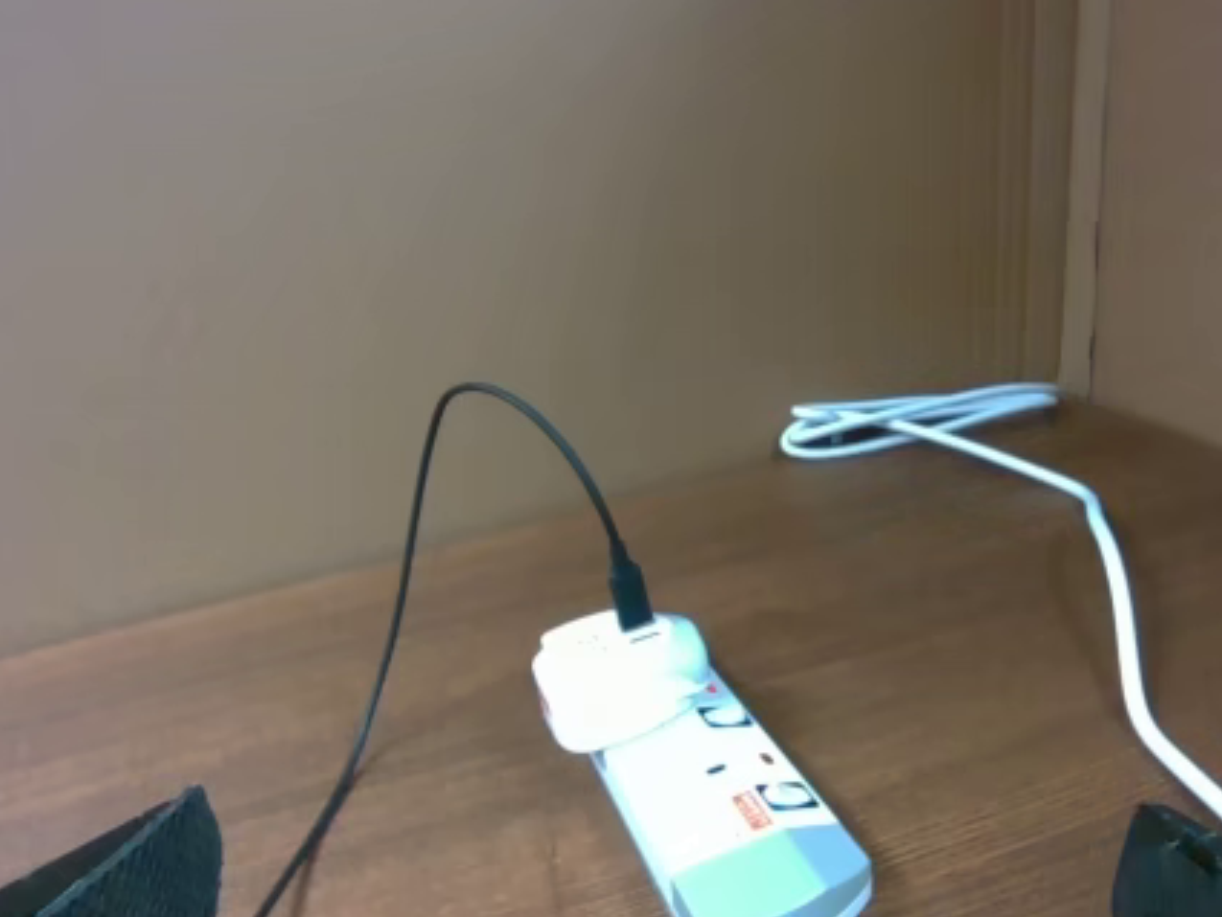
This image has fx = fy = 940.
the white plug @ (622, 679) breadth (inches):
2.7
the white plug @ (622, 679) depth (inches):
14.4
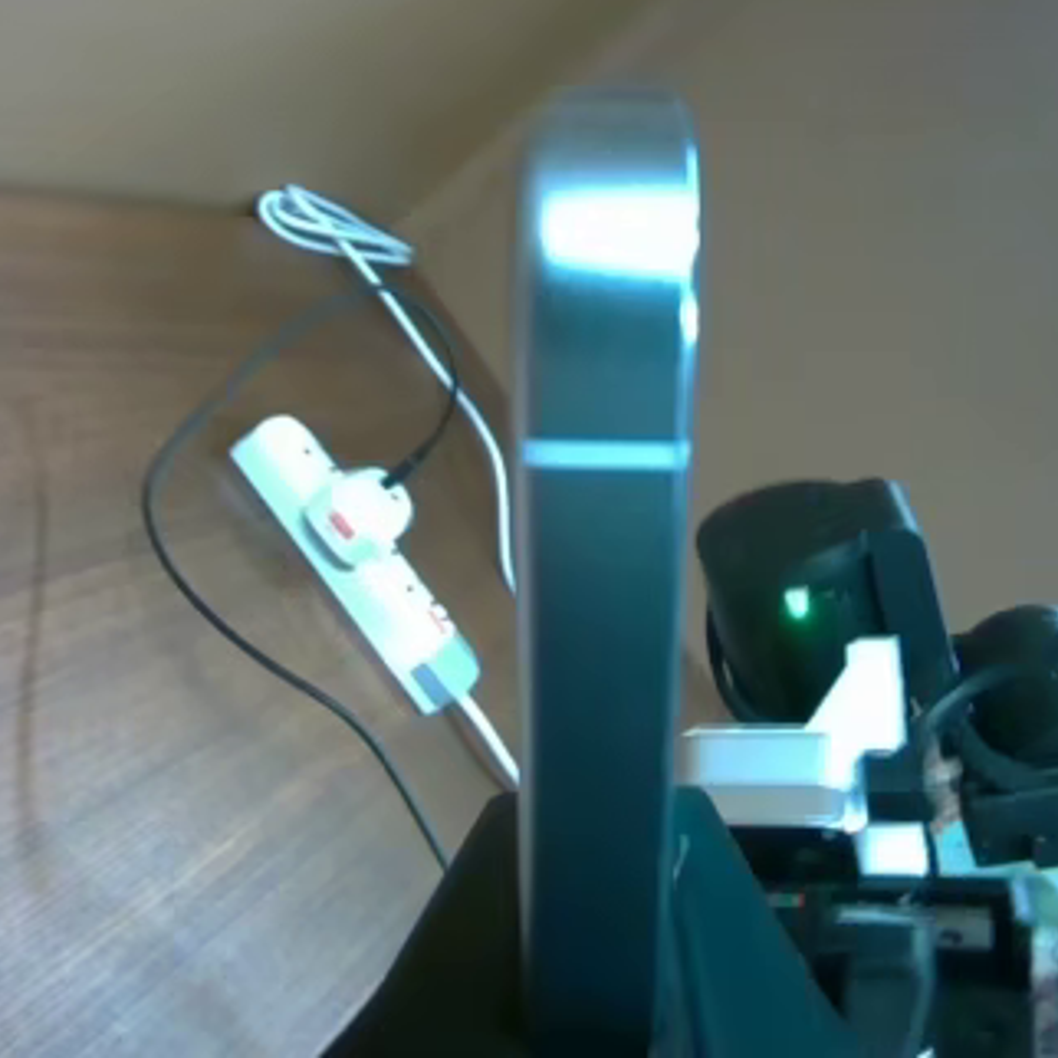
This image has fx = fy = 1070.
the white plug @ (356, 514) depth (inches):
24.3
